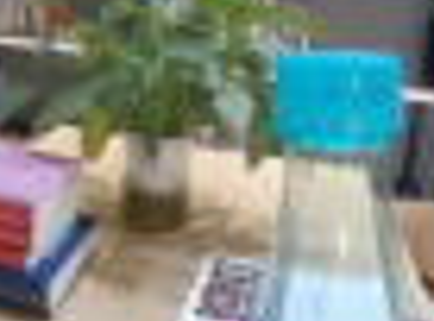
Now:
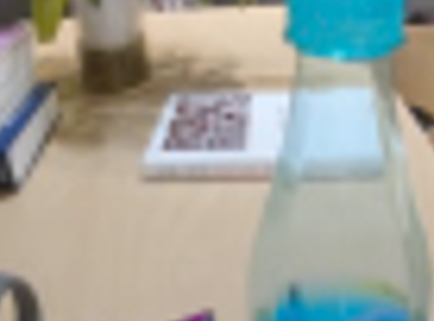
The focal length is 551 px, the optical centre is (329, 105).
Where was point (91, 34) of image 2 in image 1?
[138, 173]
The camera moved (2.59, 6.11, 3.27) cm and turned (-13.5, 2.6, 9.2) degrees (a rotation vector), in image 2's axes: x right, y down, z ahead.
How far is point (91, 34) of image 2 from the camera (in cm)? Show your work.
In image 1: (138, 173)
Lens distortion: too large to triangulate
Estimated depth ≈ 65.5 cm
